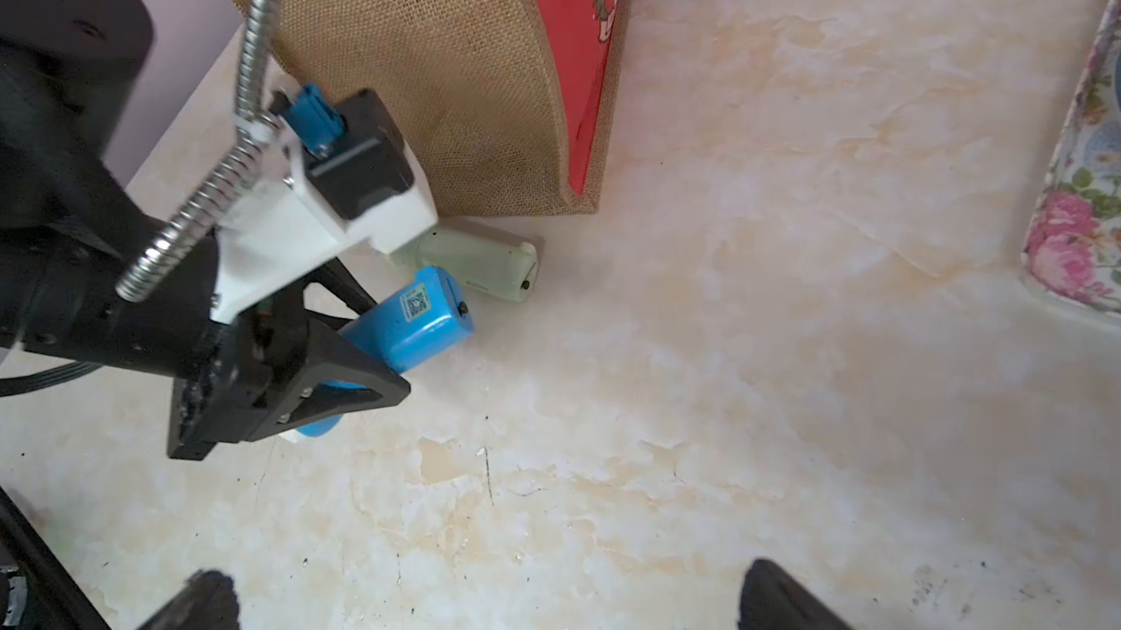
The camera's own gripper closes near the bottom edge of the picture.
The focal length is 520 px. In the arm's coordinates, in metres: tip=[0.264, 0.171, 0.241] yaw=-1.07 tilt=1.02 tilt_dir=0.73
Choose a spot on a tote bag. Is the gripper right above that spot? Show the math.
Tote bag: at (432, 58)
Going straight down, the gripper lands at: (632, 614)
Gap right in the image: about -0.066 m
Gap up in the image: about 0.265 m
Image right, in the arm's axes = (cos(yaw), sin(yaw)) = (cos(-1.07), sin(-1.07)) = (0.480, -0.877)
Image up, in the arm's axes = (-sin(yaw), cos(yaw)) = (0.877, 0.480)
Move = gap right * image right + gap up * image up = -0.066 * (0.480, -0.877) + 0.265 * (0.877, 0.480) = (0.201, 0.185) m
New position = tip + move = (0.264, 0.171) + (0.201, 0.185) = (0.465, 0.356) m
Distance to move = sqrt(0.201^2 + 0.185^2) = 0.273 m
Lined up (within 0.02 m)? 0.273 >= 0.02, so no
